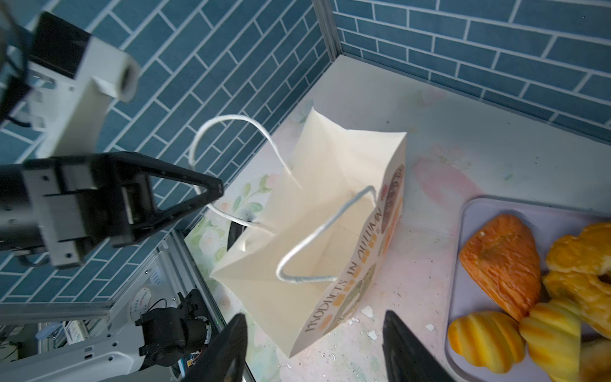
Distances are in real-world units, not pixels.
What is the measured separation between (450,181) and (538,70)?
212 mm

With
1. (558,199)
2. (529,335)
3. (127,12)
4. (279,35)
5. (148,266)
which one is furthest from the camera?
(148,266)

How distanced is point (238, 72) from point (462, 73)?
0.523 m

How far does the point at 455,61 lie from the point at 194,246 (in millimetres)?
775

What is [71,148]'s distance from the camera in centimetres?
15.6

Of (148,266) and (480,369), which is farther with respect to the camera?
(148,266)

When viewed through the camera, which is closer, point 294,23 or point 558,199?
point 558,199

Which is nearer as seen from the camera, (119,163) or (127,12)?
(119,163)

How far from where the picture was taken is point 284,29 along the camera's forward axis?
1.942ft

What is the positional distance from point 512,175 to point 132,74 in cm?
55.0

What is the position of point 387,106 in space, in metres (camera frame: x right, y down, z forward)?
(0.210, -0.200, 0.551)

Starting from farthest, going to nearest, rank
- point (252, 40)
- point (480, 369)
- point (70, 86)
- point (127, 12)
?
point (252, 40) > point (127, 12) > point (480, 369) > point (70, 86)

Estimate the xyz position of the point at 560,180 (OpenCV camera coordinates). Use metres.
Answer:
(0.429, -0.017, 0.352)

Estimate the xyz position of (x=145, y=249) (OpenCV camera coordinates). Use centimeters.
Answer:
(-48.0, 16.6, 65.4)

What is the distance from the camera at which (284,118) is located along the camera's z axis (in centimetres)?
74.2

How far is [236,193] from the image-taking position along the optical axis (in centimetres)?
63.6

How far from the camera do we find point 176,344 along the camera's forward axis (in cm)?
38.8

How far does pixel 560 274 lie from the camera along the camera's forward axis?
0.937 feet

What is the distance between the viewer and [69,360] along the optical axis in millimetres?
303

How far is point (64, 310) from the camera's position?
56.8 centimetres

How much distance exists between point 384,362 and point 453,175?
1.138 ft

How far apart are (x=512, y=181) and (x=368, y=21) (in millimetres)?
471

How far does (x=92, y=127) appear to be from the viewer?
0.543ft
